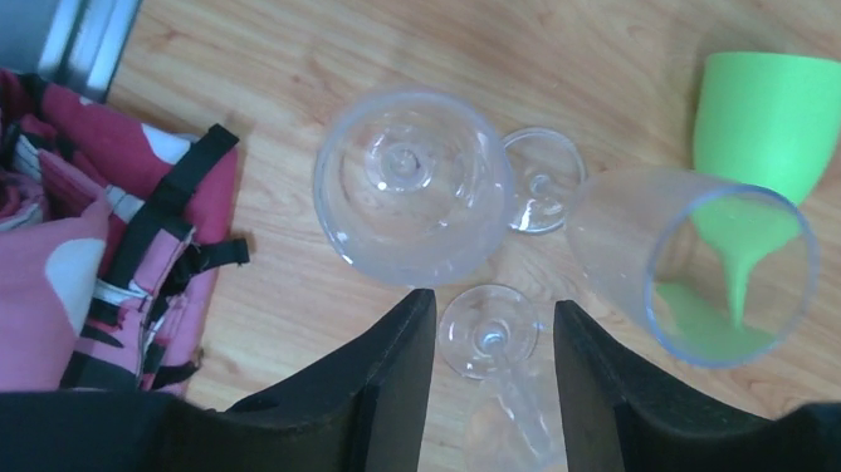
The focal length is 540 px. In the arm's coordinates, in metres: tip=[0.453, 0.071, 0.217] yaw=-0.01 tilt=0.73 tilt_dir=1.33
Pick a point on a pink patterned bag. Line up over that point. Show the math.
Pink patterned bag: at (29, 246)
Going straight down, the gripper lands at: (433, 217)
Error right in the picture ~ -0.171 m
Error up in the picture ~ 0.000 m
Picture right, in the arm's axes = (cos(yaw), sin(yaw)) = (cos(-0.01), sin(-0.01)) = (1.000, -0.010)
Picture up, in the arm's axes = (-sin(yaw), cos(yaw)) = (0.010, 1.000)
Move = error right * picture right + error up * picture up = -0.171 * (1.000, -0.010) + 0.000 * (0.010, 1.000) = (-0.171, 0.002) m
Target = tip + move = (0.453, 0.071) + (-0.171, 0.002) = (0.282, 0.073) m
Distance to move = sqrt((-0.171)**2 + 0.002**2) = 0.171 m
Lined up already (within 0.02 m)? 0.171 >= 0.02, so no
